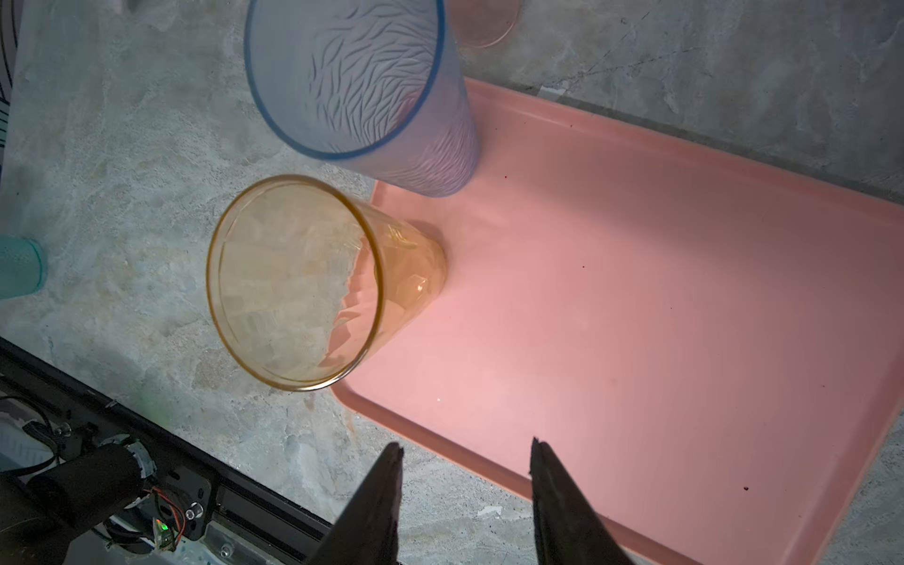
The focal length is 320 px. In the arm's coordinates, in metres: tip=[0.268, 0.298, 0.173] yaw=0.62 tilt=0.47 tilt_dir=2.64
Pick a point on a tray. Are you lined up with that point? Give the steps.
Tray: pixel (636, 293)
Going straight down, the gripper lands at: (503, 335)
Offset right in the image ≈ 0.096 m
Offset up in the image ≈ 0.033 m
Image right, in the arm's axes = (cos(yaw), sin(yaw)) = (cos(0.62), sin(0.62)) = (0.814, 0.581)
Image up, in the arm's axes = (-sin(yaw), cos(yaw)) = (-0.581, 0.814)
Move = offset right × image right + offset up × image up = 0.096 × (0.814, 0.581) + 0.033 × (-0.581, 0.814) = (0.059, 0.083) m
Goal = tip + move = (0.268, 0.298) + (0.059, 0.083) = (0.327, 0.381) m
Distance to move = √(0.059² + 0.083²) = 0.102 m
Lined up (within 0.02 m)? 0.102 ≥ 0.02, so no
